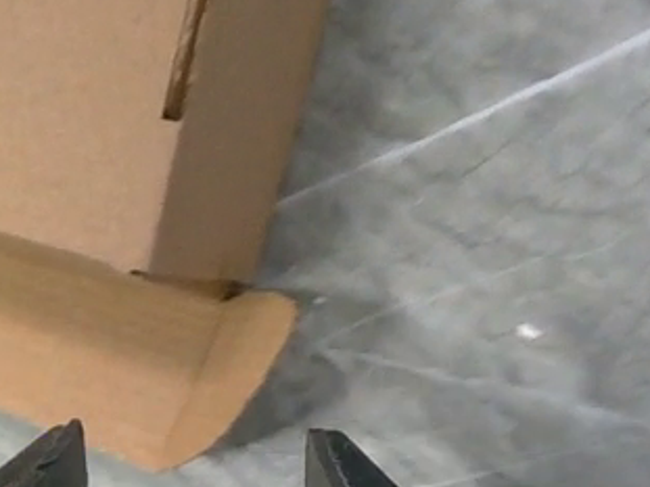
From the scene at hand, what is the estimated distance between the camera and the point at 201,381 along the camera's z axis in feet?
0.699

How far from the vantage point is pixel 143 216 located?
176 mm

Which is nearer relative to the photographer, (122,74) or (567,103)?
(122,74)

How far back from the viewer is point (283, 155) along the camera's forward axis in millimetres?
219

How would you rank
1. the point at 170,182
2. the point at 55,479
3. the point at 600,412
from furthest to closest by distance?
1. the point at 600,412
2. the point at 170,182
3. the point at 55,479

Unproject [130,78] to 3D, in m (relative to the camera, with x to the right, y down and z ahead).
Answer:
(-0.039, -0.032, 0.180)

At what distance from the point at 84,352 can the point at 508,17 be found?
0.127m

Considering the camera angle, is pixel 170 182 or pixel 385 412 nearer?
pixel 170 182

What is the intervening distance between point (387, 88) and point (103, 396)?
101 millimetres

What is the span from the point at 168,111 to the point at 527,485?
0.365 feet

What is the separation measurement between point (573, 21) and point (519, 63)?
1.4cm

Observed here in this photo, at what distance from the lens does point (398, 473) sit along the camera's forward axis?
0.687 feet

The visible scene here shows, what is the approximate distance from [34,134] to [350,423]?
9.7 centimetres

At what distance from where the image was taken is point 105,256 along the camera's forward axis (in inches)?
7.01

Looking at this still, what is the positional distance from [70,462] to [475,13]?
138 millimetres

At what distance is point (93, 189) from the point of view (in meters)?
0.180

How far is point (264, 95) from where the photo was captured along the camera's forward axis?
0.667ft

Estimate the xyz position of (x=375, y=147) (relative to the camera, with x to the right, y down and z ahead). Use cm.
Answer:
(1.1, -2.2, 21.7)

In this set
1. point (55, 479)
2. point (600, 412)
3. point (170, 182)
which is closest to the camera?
point (55, 479)

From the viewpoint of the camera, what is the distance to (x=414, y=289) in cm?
21.2

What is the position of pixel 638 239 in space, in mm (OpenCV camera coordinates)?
(65, 0, 198)

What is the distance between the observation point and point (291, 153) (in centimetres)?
22.4
